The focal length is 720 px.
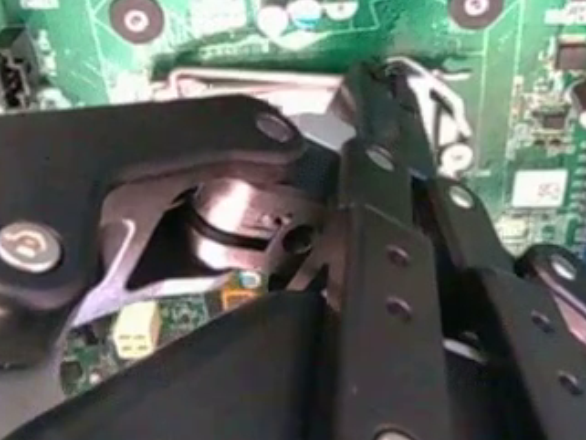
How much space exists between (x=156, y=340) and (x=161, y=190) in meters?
0.13

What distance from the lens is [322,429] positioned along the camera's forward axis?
0.228 feet

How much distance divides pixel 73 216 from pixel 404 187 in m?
0.06

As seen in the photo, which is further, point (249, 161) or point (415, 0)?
point (415, 0)

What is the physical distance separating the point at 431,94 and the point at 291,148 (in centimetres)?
7.0

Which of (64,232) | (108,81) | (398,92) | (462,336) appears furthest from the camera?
(108,81)

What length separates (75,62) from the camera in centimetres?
16.9

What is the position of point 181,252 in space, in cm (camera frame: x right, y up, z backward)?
(-1.7, -0.5, -11.5)

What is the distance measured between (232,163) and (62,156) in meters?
0.02

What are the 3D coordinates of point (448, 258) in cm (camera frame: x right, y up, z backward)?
(2.4, -0.6, -11.0)

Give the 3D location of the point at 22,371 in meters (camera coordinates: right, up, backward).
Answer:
(-0.028, -0.015, -0.077)

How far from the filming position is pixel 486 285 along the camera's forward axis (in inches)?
3.92

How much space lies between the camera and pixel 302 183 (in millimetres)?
112

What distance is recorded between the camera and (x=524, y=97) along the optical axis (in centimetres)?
17.0

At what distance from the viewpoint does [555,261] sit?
121 millimetres

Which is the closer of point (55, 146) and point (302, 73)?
point (55, 146)

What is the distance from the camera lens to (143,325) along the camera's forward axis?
207mm

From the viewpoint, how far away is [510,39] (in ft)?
0.53

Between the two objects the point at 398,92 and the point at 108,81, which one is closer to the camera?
the point at 398,92

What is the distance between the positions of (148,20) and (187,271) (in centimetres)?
7.2

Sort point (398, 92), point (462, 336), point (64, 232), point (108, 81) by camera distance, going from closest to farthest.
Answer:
point (64, 232) → point (462, 336) → point (398, 92) → point (108, 81)

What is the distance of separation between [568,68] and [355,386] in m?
0.12

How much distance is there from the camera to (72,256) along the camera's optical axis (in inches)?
2.98
